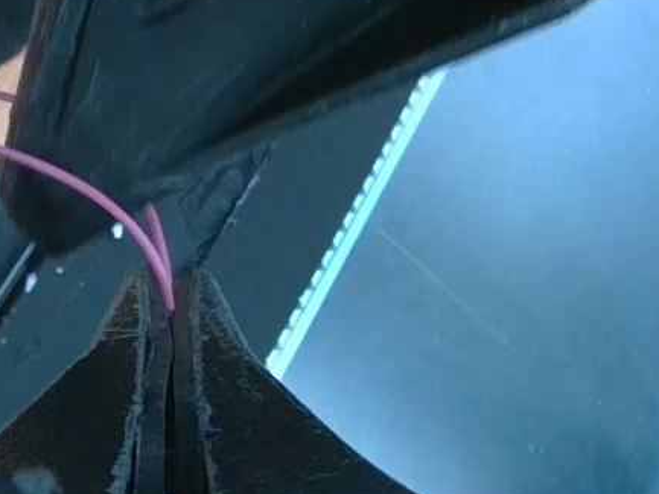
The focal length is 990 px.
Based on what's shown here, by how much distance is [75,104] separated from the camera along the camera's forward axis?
0.116 m

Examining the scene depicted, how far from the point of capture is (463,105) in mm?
533

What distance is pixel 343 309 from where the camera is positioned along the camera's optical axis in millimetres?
483

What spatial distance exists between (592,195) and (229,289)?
26.6 cm

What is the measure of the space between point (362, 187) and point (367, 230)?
0.021 m

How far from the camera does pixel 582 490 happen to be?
60.7 cm

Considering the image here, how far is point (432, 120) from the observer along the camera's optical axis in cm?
51.9

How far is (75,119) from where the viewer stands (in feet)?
0.386

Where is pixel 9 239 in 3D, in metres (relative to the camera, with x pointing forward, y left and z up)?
(0.387, 0.129, 0.003)

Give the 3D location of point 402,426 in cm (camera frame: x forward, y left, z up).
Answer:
(51.2, -3.4, -8.9)

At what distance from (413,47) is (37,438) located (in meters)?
0.068

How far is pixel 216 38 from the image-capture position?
0.120 metres

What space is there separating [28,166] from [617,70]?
0.554 m

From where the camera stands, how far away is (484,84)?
0.544 meters

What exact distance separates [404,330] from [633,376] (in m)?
0.198

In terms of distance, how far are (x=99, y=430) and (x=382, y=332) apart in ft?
1.374

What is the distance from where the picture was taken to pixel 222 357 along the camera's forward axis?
10.7 cm

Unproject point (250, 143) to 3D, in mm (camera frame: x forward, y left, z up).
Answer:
(129, 11, 14)
